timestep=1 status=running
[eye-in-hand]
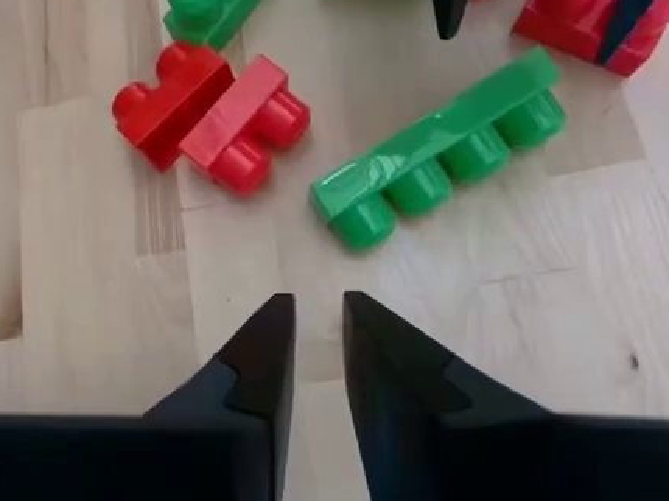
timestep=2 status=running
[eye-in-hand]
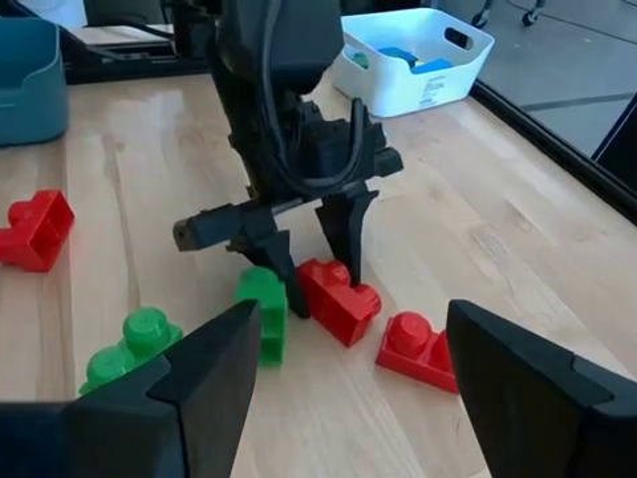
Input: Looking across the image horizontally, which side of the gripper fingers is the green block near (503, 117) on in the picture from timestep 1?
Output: right
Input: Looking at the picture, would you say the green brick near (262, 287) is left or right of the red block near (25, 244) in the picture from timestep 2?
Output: right
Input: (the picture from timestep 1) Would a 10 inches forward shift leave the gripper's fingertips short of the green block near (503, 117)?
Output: No.
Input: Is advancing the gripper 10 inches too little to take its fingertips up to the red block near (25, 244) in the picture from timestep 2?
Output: No.
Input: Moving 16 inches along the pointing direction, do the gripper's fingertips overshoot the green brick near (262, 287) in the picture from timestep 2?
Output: Yes.
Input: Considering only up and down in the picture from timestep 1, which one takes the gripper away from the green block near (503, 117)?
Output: down
